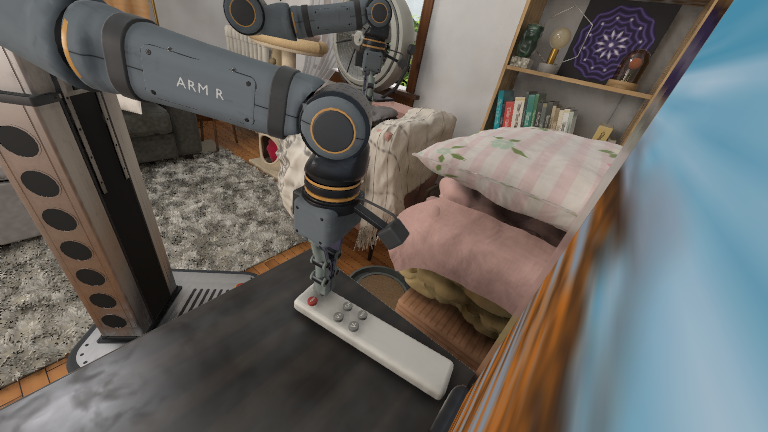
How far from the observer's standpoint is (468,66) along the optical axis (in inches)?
65.11

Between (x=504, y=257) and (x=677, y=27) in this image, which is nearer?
(x=504, y=257)

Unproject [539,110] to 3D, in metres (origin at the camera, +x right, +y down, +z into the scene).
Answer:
(0.723, -0.490, 1.290)

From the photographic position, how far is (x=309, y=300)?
389mm

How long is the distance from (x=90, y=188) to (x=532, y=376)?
0.863 m

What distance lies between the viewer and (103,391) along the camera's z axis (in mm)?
283

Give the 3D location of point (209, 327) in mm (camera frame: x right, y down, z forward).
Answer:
(-225, 144, 357)

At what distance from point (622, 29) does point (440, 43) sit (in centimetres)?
90.2

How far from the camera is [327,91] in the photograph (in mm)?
241

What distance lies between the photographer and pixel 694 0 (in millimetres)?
1011

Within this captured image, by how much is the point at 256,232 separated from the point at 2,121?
1.229 metres

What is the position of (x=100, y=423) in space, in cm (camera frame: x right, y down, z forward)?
(-26.7, 19.6, 26.2)

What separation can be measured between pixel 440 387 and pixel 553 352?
1.030 feet

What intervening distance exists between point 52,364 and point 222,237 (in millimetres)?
779

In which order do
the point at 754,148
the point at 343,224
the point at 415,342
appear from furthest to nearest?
the point at 415,342 → the point at 343,224 → the point at 754,148

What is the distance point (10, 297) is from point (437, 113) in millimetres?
2002

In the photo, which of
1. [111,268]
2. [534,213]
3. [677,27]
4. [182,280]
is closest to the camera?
[534,213]

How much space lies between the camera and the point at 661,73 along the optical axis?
119.5cm

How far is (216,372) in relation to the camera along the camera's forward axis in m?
0.315

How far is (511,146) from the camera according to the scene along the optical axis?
52.2cm

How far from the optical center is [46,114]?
49.7cm

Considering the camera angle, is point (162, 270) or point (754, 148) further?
point (162, 270)

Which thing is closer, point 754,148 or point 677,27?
point 754,148
